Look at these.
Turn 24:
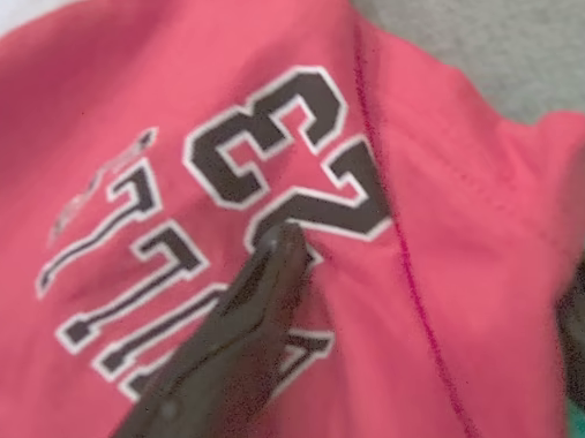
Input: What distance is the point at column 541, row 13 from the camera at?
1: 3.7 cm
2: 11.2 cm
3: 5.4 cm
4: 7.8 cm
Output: 2
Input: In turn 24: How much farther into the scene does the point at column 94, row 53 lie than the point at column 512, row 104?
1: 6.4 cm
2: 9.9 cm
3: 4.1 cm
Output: 3
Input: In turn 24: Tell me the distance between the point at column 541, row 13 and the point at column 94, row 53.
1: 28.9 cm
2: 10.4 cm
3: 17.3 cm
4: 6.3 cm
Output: 2
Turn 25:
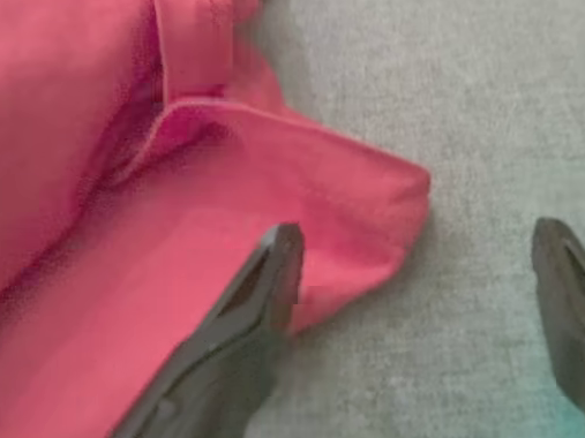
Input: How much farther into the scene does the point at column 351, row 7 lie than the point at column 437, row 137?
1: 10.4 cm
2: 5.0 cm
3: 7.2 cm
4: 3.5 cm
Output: 2
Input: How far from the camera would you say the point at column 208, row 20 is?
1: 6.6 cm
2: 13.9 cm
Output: 2
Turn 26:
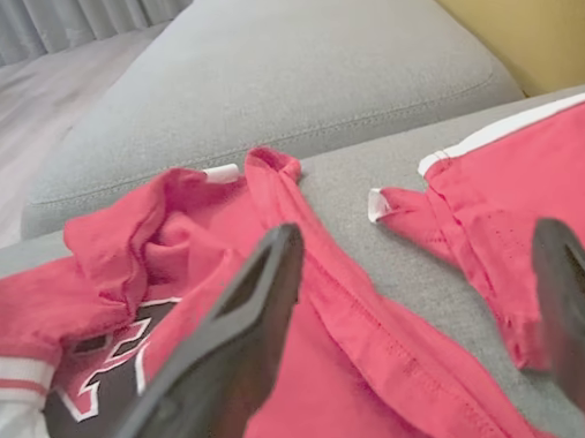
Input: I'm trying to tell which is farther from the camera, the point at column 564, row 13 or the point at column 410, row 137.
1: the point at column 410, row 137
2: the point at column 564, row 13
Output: 2
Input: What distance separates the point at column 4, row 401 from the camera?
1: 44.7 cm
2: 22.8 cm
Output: 2
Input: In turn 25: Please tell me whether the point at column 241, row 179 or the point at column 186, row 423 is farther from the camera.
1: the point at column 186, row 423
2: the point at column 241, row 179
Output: 2
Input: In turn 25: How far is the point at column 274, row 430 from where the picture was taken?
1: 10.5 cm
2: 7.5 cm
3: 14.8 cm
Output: 1
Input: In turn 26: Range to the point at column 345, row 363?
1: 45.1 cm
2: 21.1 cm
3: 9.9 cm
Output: 2
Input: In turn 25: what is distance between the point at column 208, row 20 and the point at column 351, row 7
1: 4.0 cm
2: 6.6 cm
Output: 2
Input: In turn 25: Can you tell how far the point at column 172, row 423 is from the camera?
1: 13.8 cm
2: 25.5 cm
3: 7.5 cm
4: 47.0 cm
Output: 3
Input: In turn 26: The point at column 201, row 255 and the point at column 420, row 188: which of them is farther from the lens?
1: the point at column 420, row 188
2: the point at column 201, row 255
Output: 1
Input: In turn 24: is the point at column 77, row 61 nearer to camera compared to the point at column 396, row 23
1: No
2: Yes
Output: 1
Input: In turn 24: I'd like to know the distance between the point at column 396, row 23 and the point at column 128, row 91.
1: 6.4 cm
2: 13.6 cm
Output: 1
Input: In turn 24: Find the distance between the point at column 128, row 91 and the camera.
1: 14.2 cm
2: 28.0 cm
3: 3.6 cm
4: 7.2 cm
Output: 1
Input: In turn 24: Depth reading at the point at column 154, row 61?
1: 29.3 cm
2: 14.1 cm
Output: 2
